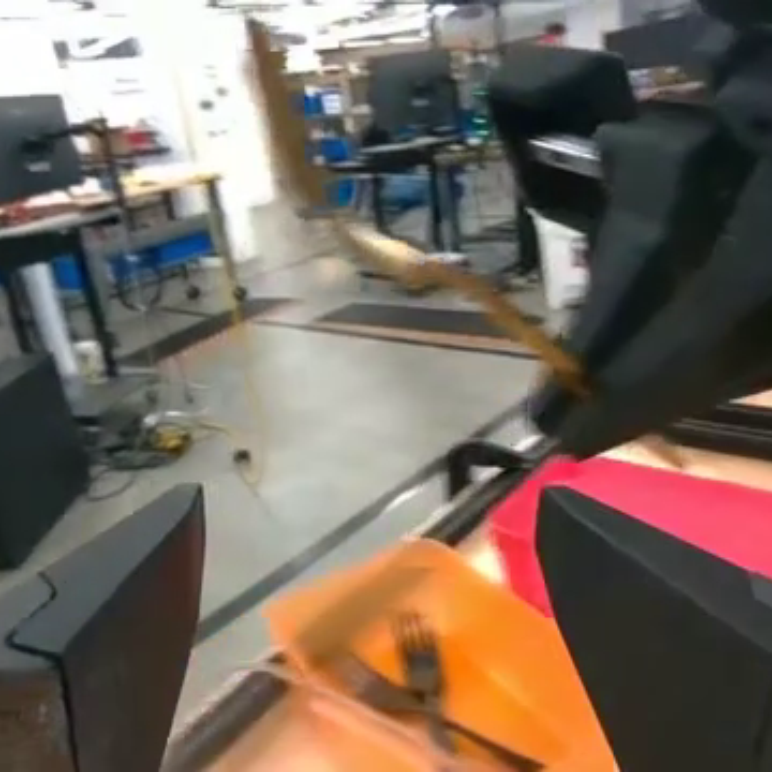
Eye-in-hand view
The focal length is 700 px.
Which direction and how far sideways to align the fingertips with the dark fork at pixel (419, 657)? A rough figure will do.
right: 6 cm
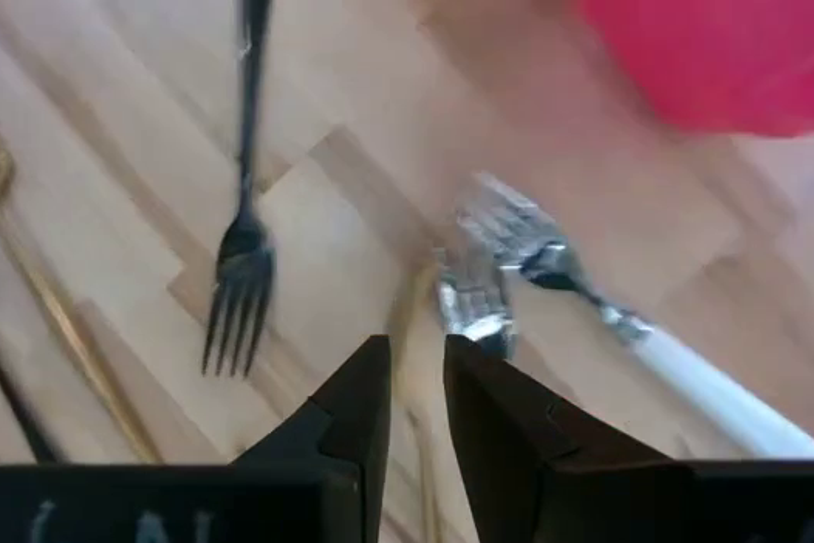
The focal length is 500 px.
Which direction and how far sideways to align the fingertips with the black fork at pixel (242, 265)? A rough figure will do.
left: 7 cm
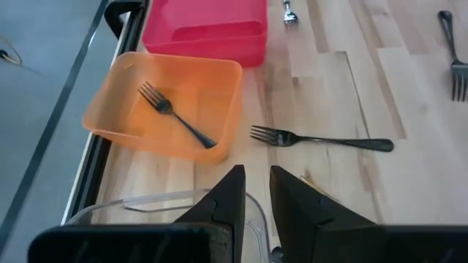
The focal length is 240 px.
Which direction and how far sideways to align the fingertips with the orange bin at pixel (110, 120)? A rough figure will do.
left: 19 cm
